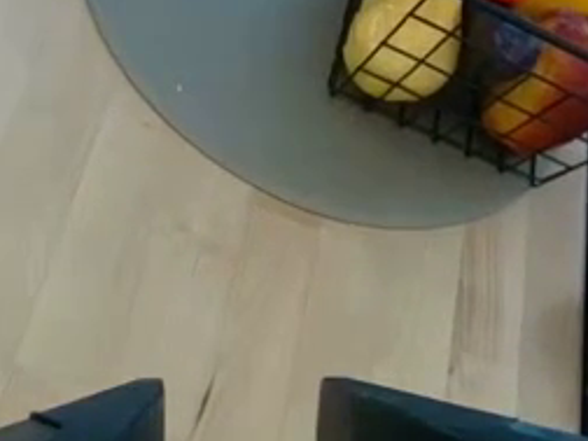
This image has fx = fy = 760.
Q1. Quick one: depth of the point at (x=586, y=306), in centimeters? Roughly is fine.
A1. About 53 centimeters from the camera.

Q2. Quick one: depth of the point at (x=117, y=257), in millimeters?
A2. Close to 399 millimeters.

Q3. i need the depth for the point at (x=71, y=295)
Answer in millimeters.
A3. Approximately 377 millimeters.

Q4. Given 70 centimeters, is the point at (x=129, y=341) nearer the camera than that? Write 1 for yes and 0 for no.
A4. 1

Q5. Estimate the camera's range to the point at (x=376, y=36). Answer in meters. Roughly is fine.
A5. The point at (x=376, y=36) sits about 0.47 meters away.

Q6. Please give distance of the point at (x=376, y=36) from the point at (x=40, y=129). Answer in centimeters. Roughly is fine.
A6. Close to 21 centimeters.

